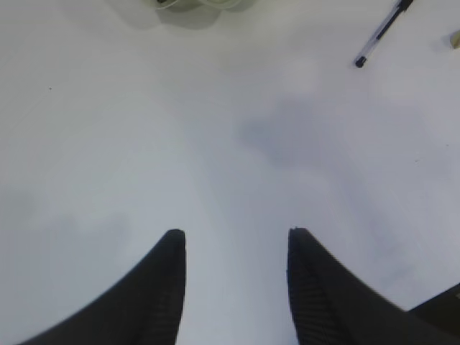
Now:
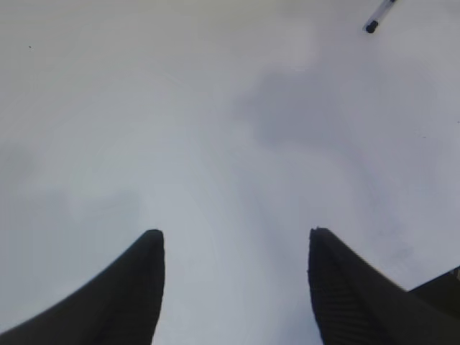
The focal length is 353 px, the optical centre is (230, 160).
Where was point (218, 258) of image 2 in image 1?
[224, 281]
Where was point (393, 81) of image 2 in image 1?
[383, 110]
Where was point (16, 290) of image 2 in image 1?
[32, 315]
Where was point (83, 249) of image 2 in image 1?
[96, 275]
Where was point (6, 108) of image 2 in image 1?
[26, 143]
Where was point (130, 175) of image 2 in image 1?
[140, 202]
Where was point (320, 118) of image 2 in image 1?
[317, 145]
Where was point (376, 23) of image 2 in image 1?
[364, 58]
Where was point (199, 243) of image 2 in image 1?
[205, 266]
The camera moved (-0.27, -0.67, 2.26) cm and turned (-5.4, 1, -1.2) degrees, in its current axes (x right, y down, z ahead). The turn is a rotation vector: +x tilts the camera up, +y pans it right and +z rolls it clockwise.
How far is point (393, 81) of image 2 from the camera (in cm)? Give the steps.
Match in image 1: (383, 110)
Lens distortion: small
Without the rotation = (383, 110) rotated by (5.4, -1, 1.2) degrees = (380, 79)
Shift in x = 380 - 393 = -13 px
Pixels from centre = 380 - 230 = 150 px
Depth = (focal length · move right - pixels from centre · move ahead) / shift = (353 · (-0.27) - 150 · 2.26) / (-13) = (-95.31 - 339) / (-13) = -434.31 / (-13) = 33.4 cm
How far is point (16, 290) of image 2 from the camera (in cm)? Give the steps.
Match in image 1: (32, 315)
Lens distortion: small
Without the rotation = (32, 315) rotated by (5.4, -1, 1.2) degrees = (28, 274)
Shift in y = 274 - 290 = -16 px
Pixels from centre = 274 - 160 = 114 px
Depth = (focal length · move down - pixels from centre · move ahead) / shift = (353 · (-0.67) - 114 · 2.26) / (-16) = (-236.51 - 257.64) / (-16) = -494.15 / (-16) = 30.9 cm
